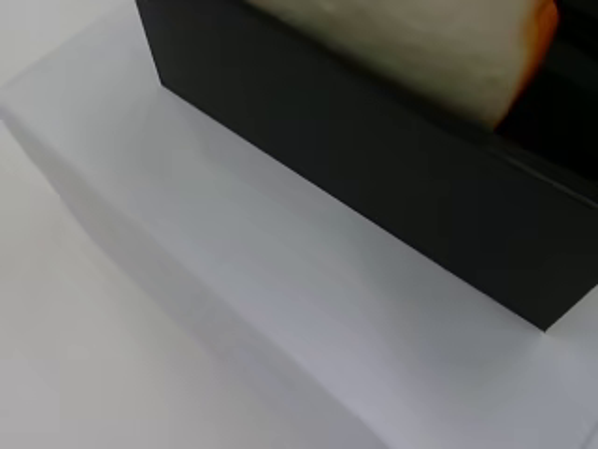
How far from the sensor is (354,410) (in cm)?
20.1

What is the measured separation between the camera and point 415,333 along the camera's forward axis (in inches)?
8.16

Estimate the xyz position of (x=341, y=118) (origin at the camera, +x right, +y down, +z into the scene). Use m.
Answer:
(0.013, -0.036, 0.192)

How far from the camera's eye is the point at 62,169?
0.269 metres

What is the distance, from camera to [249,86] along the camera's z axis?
0.216 m

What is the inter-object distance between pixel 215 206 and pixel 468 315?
0.109 meters

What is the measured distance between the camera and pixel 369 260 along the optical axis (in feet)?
0.725

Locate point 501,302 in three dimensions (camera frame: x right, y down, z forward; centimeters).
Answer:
(7.3, 2.8, 20.8)

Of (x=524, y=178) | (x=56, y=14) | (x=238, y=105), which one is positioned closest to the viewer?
(x=524, y=178)

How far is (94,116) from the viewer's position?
10.43 inches

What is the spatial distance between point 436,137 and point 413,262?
0.066 metres

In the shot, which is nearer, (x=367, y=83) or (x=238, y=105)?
(x=367, y=83)

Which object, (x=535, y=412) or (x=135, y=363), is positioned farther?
(x=135, y=363)

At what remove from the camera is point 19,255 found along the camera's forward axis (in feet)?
1.144

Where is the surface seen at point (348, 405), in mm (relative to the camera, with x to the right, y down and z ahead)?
(17, 64, 201)

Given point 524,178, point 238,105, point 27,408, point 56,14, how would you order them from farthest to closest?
1. point 56,14
2. point 27,408
3. point 238,105
4. point 524,178

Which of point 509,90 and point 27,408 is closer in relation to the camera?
point 509,90

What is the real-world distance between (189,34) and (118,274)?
174mm

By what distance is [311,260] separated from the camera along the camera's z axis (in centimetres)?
22.2

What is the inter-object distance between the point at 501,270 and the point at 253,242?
95mm

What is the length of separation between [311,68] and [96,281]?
21.7 cm

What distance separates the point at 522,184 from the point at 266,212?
0.351 feet

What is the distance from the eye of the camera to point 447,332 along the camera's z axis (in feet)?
0.680
